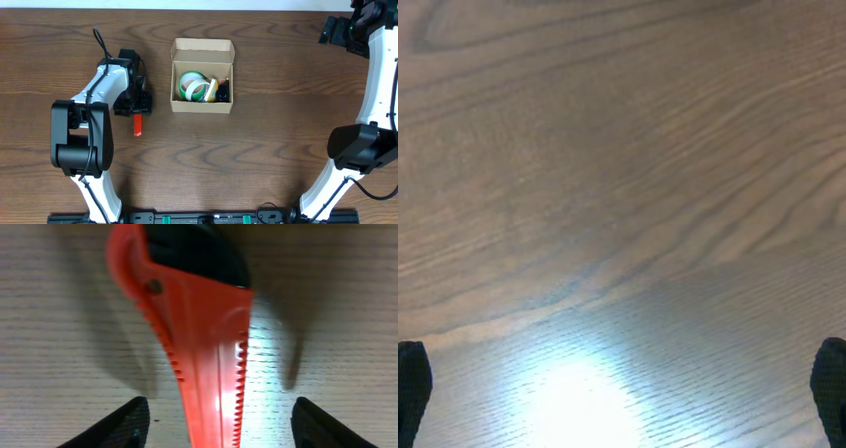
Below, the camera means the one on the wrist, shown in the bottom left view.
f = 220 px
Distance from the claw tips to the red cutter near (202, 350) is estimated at 3.8 centimeters.
